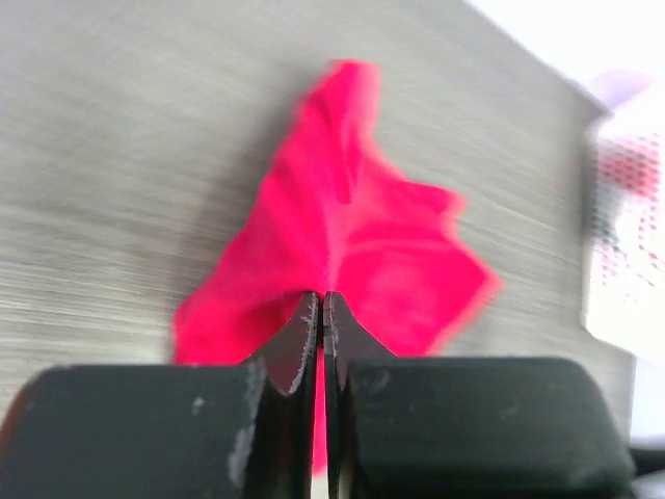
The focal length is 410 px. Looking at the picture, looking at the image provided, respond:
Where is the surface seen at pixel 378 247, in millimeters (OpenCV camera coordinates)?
(32, -3, 289)

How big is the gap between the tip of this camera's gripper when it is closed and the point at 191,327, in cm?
12.0

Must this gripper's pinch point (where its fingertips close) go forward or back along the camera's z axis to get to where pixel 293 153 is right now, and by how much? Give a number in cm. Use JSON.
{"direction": "forward", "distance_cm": 10.7}

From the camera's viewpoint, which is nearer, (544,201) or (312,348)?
(312,348)

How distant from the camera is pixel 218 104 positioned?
0.889 ft

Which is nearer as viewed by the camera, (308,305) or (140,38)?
(308,305)

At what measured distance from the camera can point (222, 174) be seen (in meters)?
0.271

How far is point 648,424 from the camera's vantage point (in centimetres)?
58.8

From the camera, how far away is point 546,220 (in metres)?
0.466

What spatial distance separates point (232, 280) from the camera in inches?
9.31

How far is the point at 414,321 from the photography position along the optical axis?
295mm

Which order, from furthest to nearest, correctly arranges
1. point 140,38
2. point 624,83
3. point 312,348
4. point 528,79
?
point 624,83, point 528,79, point 140,38, point 312,348

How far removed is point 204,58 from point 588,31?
16.68 inches

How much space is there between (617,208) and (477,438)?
573mm

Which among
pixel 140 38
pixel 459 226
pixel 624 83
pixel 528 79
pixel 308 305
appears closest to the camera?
pixel 308 305

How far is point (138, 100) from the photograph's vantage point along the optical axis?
9.64 inches

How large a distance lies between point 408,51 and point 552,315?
331 mm

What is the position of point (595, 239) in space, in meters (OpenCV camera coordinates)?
(0.333, -0.015, 0.513)

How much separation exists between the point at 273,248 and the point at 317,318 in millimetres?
115

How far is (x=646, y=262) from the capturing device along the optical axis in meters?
0.451

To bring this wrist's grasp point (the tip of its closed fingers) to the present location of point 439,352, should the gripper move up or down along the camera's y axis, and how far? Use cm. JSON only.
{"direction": "down", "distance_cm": 7.4}

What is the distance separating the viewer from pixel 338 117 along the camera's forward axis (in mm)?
270

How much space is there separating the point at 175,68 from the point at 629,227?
506mm

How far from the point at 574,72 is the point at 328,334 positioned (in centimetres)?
56.2

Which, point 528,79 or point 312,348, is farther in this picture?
point 528,79

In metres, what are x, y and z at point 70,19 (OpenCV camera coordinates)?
(-0.148, -0.131, 0.228)

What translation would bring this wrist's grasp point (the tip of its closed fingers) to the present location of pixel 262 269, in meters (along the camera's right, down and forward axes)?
(-0.036, -0.008, 0.075)
